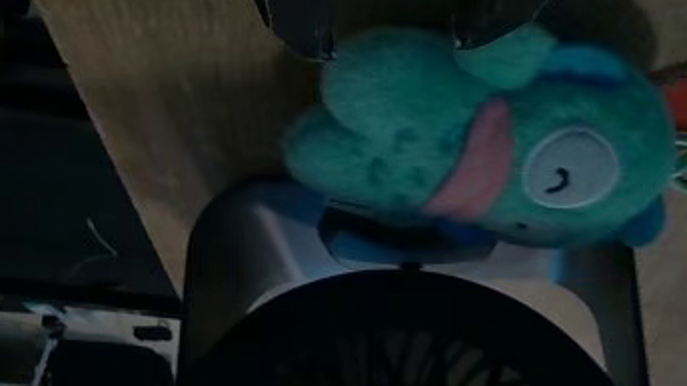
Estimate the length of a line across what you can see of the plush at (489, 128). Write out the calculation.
Physical size ≈ 9.0 cm
Opposite edges: (323, 101), (674, 159)
Apparent size = √((674 − 323)² + (159 − 101)²) = 356 px
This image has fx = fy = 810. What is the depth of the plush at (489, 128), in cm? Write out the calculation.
Depth = focal length × physical size / apparent size = 810 × 9.0 / 356 = 20.5 cm
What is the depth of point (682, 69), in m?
0.22
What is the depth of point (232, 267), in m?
0.27
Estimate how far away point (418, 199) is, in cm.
21.5
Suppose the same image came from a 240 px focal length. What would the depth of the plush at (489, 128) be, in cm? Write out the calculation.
Depth = focal length × physical size / apparent size = 240 × 9.0 / 356 = 6.1 cm
